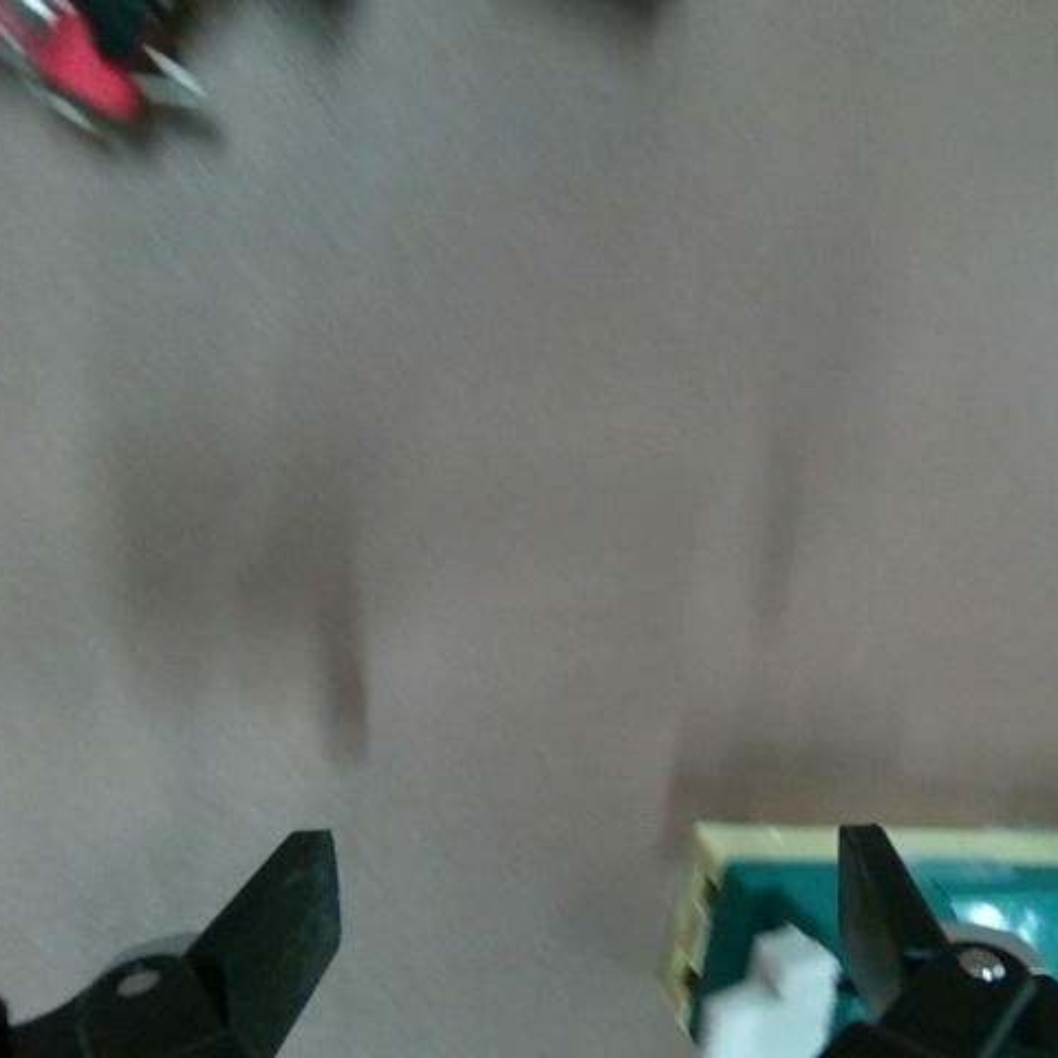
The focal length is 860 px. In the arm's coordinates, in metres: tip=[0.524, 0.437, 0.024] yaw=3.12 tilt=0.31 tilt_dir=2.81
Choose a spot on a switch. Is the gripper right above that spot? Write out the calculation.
Switch: at (968, 915)
Where the gripper would land: (557, 775)
Gap right in the image ≈ 0.094 m
Gap up in the image ≈ -0.042 m
Image right, in the arm's axes = (cos(yaw), sin(yaw)) = (cos(3.12), sin(3.12)) = (-1.000, 0.022)
Image up, in the arm's axes = (-sin(yaw), cos(yaw)) = (-0.022, -1.000)
Move = gap right × image right + gap up × image up = 0.094 × (-1.000, 0.022) + (-0.042) × (-0.022, -1.000) = (-0.093, 0.044) m
Target = tip + move = (0.524, 0.437) + (-0.093, 0.044) = (0.431, 0.481) m
Distance to move = √((-0.093)² + 0.044²) = 0.103 m
Lined up (within 0.02 m)? 0.103 ≥ 0.02, so no
